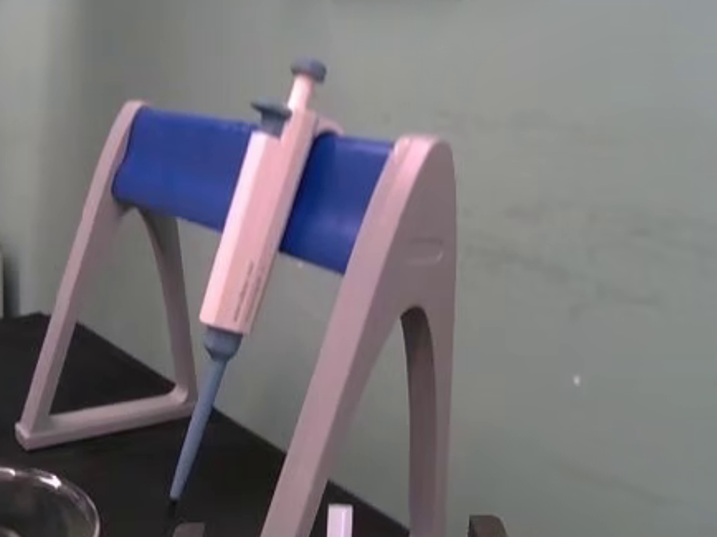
The range from the camera to the point at (185, 238) is 108 cm.
The point at (342, 379) has a depth from the camera of 30 cm.
The distance separating the point at (390, 47) and the point at (605, 362) is roughly 43 cm.
In camera coordinates, the point at (37, 228) has a depth of 146 cm.
